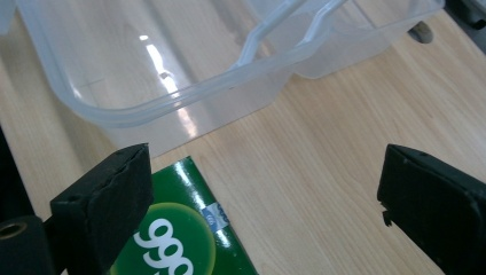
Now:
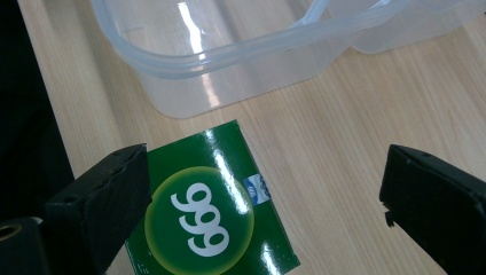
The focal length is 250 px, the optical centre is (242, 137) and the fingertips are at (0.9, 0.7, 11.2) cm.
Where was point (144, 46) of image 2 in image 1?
[106, 96]
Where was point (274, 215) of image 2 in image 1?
[234, 239]
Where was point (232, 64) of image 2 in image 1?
[188, 104]
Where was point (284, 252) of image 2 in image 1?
[248, 273]
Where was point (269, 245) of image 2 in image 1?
[233, 269]
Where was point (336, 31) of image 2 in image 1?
[269, 68]
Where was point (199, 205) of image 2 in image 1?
[162, 240]
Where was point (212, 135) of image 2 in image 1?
[175, 170]
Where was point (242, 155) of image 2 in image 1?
[199, 186]
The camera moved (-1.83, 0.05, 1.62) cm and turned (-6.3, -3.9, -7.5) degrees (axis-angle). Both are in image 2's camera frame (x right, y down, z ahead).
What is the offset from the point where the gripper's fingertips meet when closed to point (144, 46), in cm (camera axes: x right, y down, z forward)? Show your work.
In image 1: (106, 96)
Lens distortion: small, but the point shifts too little to triangulate reliably
Depth: about 22.7 cm
Right of the camera = (x - centre x) * depth / focal length = (144 - 242) * 22.7 / 250 = -8.9 cm
Down from the camera = (y - centre y) * depth / focal length = (46 - 137) * 22.7 / 250 = -8.3 cm
From the fingertips = (right, down, depth) - fingertips = (-8.9, -8.3, 22.7) - (0.9, 0.7, 11.2) = (-9.8, -9.0, 11.5) cm
Is that point where the fingertips would close? no
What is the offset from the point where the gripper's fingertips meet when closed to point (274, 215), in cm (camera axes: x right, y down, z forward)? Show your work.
In image 1: (234, 239)
Lens distortion: small
Without the rotation = (234, 239) rotated by (6.3, 3.9, 7.5) degrees = (240, 207)
Parallax in x = 240 - 274 = -34 px
Pixels from centre = 240 - 242 = -2 px
Depth = (focal length * move right - pixels from centre * move ahead) / parallax = (250 * (-1.83) - (-2) * 1.62) / (-34) = (-457.5 - (-3.24)) / (-34) = -454.26 / (-34) = 13.4 cm
Right of the camera = (x - centre x) * depth / focal length = (274 - 242) * 13.4 / 250 = 1.7 cm
Down from the camera = (y - centre y) * depth / focal length = (215 - 137) * 13.4 / 250 = 4.2 cm
From the fingertips = (right, down, depth) - fingertips = (1.7, 4.2, 13.4) - (0.9, 0.7, 11.2) = (0.8, 3.5, 2.2) cm
Is that point where the fingertips would close? no
